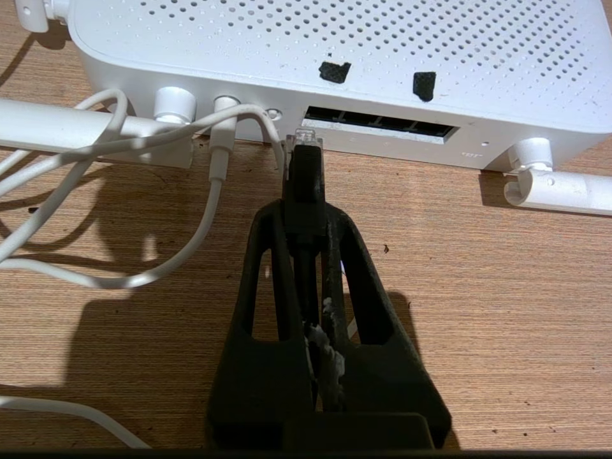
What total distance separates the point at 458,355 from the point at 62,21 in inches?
7.40

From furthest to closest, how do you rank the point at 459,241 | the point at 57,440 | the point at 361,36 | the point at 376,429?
the point at 459,241, the point at 361,36, the point at 57,440, the point at 376,429

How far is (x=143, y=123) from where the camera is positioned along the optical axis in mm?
123

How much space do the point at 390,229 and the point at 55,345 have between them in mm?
123

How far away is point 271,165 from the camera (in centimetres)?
16.0

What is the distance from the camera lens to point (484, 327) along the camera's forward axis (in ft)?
0.520

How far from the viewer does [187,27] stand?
0.128m

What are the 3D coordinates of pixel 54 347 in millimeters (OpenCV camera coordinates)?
(-78, 37, 120)

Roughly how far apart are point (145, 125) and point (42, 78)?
0.063 meters

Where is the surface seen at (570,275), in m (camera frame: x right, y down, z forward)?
(0.105, 0.018, 0.175)

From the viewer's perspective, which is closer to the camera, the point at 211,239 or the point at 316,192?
the point at 316,192

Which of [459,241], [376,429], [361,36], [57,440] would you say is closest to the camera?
[376,429]

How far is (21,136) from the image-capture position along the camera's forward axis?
11.2 cm

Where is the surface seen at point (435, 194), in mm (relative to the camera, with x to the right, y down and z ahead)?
(52, -14, 173)

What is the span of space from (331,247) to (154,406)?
7.3 cm

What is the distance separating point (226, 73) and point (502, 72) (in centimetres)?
9.4

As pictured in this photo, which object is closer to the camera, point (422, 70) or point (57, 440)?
point (57, 440)

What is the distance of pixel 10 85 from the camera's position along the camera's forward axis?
0.145m

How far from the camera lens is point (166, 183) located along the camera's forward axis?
5.78 inches

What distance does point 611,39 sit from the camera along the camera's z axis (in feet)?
0.540

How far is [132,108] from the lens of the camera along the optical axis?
141mm

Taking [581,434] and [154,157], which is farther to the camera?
[581,434]

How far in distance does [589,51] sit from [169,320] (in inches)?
6.97
